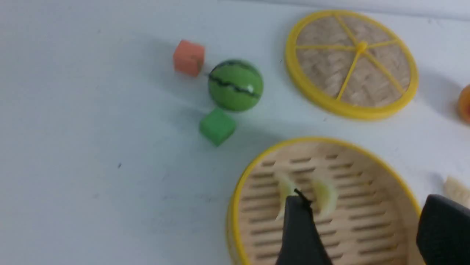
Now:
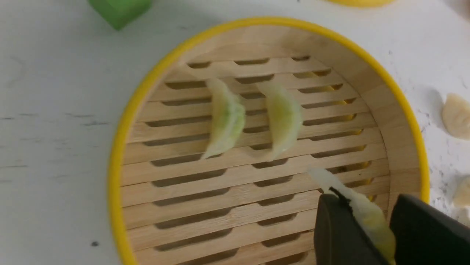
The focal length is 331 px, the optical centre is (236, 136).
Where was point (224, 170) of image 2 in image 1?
hidden
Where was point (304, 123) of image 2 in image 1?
[339, 196]
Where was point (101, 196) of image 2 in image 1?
[213, 247]
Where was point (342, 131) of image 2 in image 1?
[366, 202]
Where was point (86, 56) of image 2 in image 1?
[200, 162]
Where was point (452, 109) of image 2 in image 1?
[450, 187]
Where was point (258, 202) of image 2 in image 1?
hidden
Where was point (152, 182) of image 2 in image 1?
[246, 236]
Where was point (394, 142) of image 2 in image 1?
[402, 208]
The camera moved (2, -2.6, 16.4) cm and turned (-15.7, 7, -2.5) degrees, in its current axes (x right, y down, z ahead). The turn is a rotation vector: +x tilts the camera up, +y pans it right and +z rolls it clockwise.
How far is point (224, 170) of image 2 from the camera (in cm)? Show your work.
Match in image 1: hidden, so can't triangulate
Depth by eye ≈ 24.5 cm
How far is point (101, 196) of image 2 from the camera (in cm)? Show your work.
Match in image 1: (213, 247)
Lens distortion: small
Without the rotation = (213, 247) rotated by (15.7, -7, 2.5) degrees = (171, 151)
Parallax in x = 171 - 101 = 70 px
Pixels from centre = 171 - 236 = -65 px
Depth = (focal length * move right - pixels from centre * move ahead) / parallax = (331 * 2 - (-65) * 16.4) / 70 = (662 - (-1066)) / 70 = 1728 / 70 = 24.7 cm
